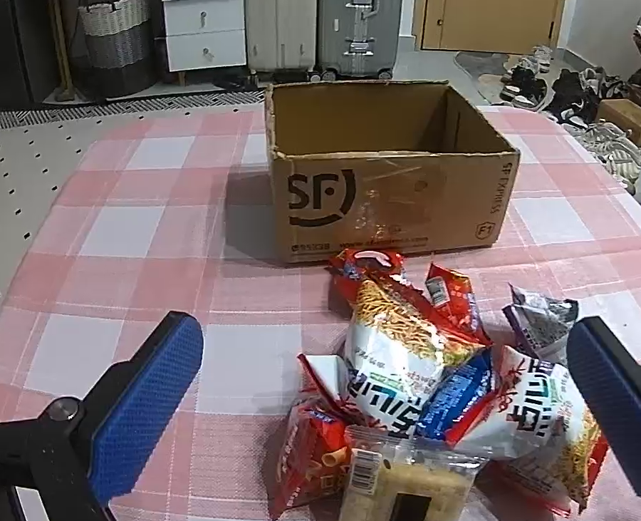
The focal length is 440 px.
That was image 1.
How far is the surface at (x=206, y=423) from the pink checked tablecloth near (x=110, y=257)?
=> 25.9 centimetres
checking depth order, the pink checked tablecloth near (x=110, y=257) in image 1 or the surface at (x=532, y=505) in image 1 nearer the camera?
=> the surface at (x=532, y=505) in image 1
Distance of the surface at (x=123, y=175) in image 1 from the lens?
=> 62.5 centimetres
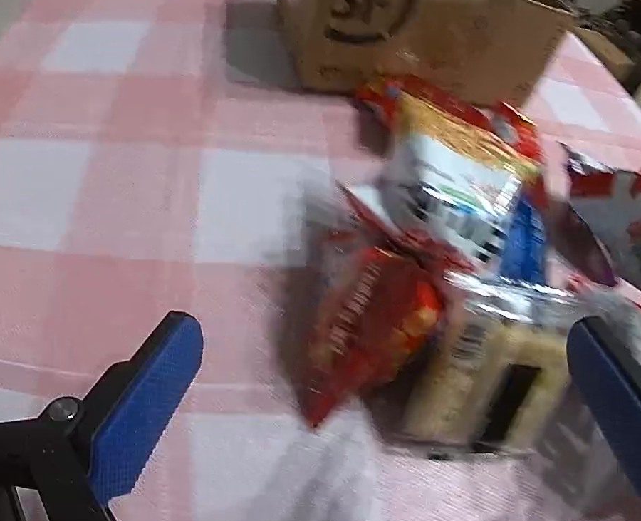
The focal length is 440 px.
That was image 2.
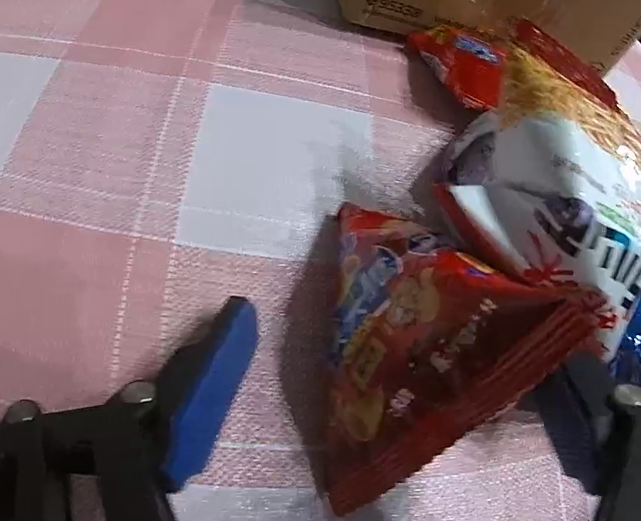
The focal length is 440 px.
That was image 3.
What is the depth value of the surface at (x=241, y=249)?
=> 16.1 centimetres
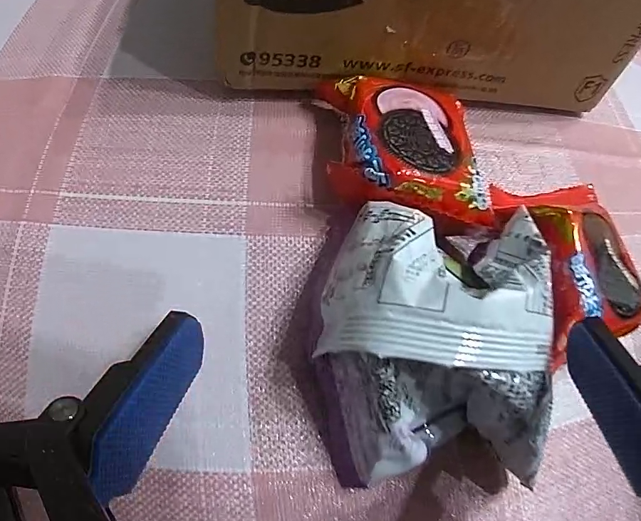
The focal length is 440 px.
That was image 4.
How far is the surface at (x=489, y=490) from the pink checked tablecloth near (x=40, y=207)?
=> 23.8 centimetres
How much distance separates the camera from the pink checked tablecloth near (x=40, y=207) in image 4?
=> 18.1 centimetres
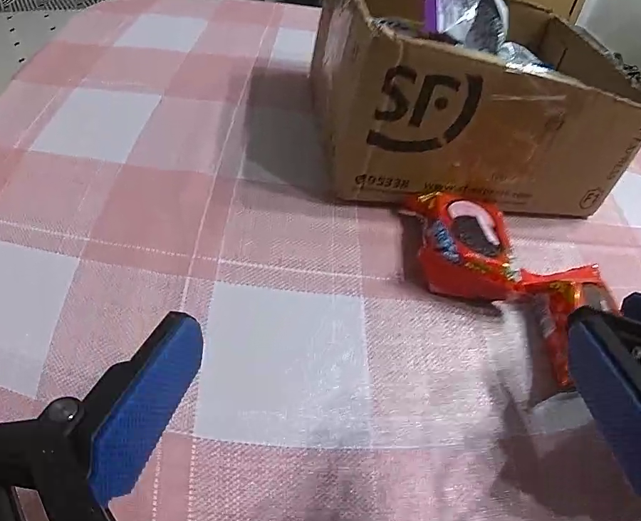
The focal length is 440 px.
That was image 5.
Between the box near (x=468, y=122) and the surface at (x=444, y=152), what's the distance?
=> 2.5 centimetres
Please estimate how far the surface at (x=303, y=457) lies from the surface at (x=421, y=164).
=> 18.3 centimetres
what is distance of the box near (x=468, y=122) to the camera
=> 23.9 centimetres
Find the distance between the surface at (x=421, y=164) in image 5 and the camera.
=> 26.2 centimetres
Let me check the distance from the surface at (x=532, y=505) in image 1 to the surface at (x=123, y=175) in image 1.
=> 66.2 centimetres
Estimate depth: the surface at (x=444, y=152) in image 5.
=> 25.6 centimetres
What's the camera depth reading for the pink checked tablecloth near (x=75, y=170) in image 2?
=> 27.4 centimetres
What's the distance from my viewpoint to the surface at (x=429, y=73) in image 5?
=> 21.5 centimetres
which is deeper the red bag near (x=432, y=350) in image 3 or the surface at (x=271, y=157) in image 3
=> the surface at (x=271, y=157) in image 3
